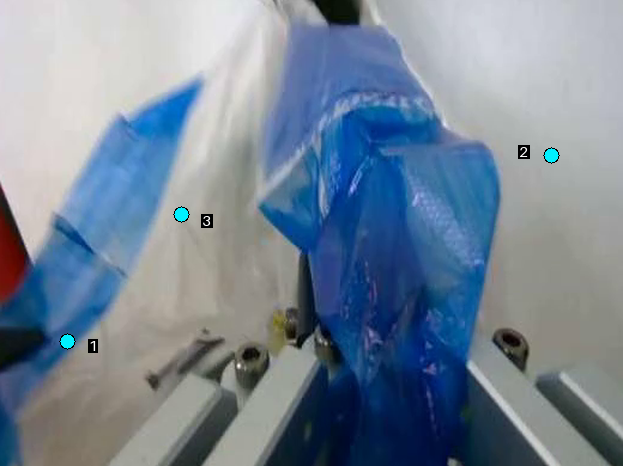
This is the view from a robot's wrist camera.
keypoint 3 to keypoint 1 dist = 423 mm
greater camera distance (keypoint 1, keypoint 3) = keypoint 3
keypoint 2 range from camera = 401 mm
